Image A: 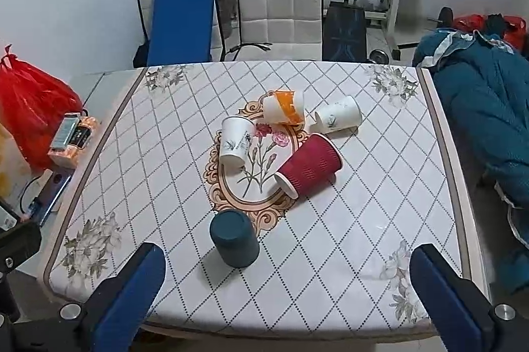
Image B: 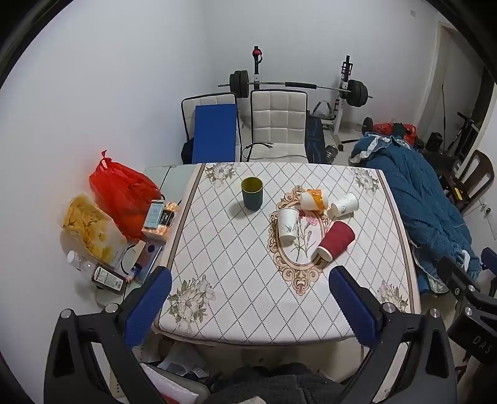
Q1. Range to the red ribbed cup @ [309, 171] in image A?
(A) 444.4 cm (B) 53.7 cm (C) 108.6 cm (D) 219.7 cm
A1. (B)

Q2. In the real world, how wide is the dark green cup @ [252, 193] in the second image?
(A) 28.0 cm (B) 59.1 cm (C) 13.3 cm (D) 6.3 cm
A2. (D)

